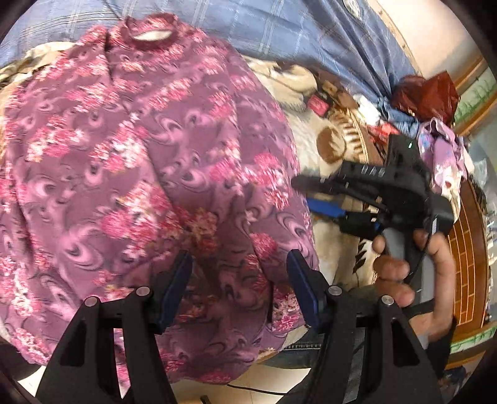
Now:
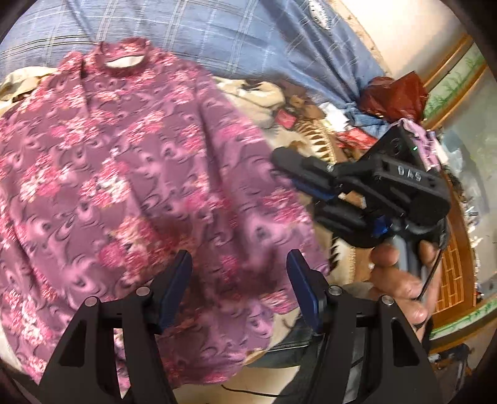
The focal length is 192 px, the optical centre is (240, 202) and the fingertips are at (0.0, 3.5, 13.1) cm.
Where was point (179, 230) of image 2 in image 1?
[198, 203]
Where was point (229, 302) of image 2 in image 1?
[249, 292]
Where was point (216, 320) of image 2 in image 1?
[229, 313]
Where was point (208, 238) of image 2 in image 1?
[234, 213]
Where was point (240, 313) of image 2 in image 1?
[260, 305]
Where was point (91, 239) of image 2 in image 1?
[96, 205]
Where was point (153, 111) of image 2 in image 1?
[179, 79]
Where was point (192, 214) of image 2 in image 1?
[216, 184]
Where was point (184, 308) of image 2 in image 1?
[193, 294]
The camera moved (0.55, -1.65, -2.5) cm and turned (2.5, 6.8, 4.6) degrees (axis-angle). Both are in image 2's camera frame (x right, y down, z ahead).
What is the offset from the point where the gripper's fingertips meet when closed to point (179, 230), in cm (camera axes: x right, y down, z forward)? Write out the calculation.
In image 1: (198, 203)
Lens distortion: too large to triangulate
Depth ≈ 18.0 cm
Right of the camera ≈ -6.0 cm
Down from the camera ≈ 2.7 cm
Offset = (right, down, depth) − fingertips = (-6.0, 2.7, 18.0) − (0.0, 3.5, 13.1) = (-6.0, -0.8, 4.9) cm
If I closed now, would that point be between the fingertips? no
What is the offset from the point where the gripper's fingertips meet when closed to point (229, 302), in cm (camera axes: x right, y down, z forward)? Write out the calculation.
In image 1: (249, 292)
Lens distortion: too large to triangulate
Depth ≈ 16.8 cm
Right of the camera ≈ -1.0 cm
Down from the camera ≈ 9.7 cm
Offset = (right, down, depth) − fingertips = (-1.0, 9.7, 16.8) − (0.0, 3.5, 13.1) = (-1.0, 6.2, 3.7) cm
If I closed now, would that point be between the fingertips? no
